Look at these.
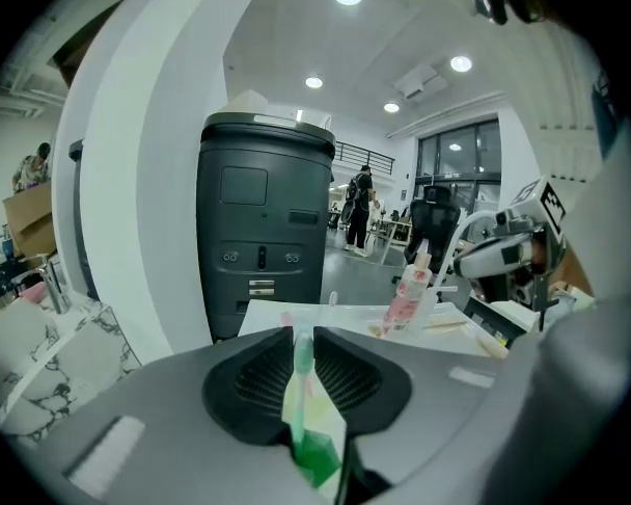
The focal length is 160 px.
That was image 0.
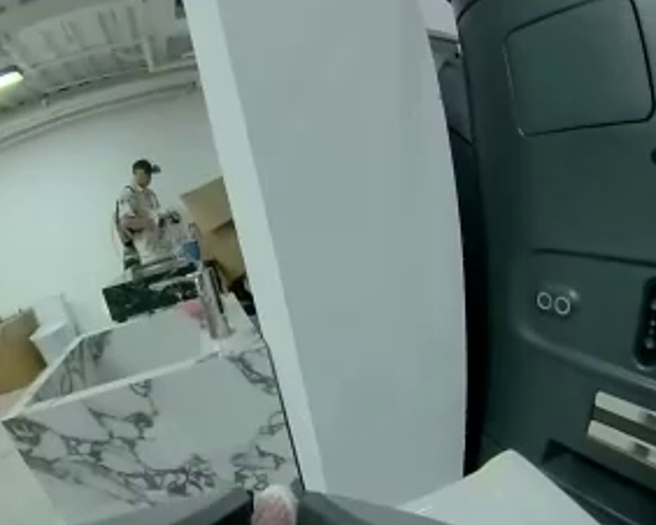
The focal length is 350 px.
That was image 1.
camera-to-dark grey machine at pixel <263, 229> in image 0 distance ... 53.1 centimeters.
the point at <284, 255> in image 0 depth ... 58.9 centimeters.
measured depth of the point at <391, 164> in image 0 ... 595.4 centimeters.
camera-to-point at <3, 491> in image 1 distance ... 123.4 centimeters.
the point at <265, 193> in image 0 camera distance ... 50.0 centimeters.
